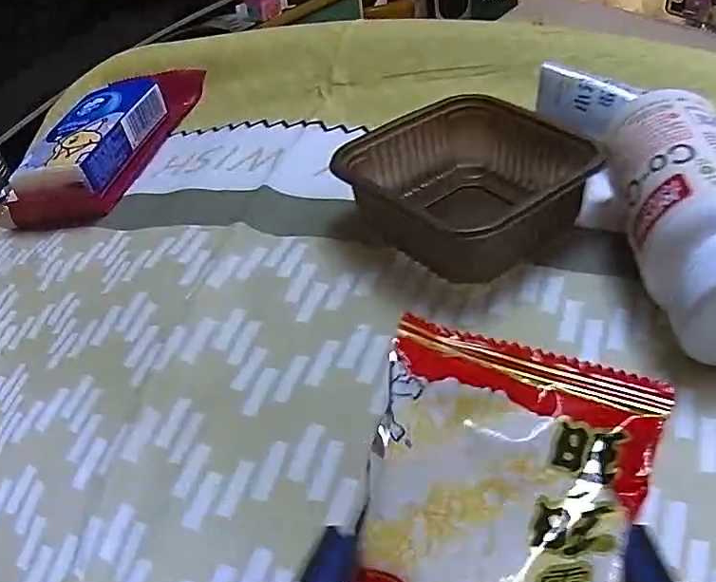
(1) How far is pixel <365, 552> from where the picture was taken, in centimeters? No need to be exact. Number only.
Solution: 10
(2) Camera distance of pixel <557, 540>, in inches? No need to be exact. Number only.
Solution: 4
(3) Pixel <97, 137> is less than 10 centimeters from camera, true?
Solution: no
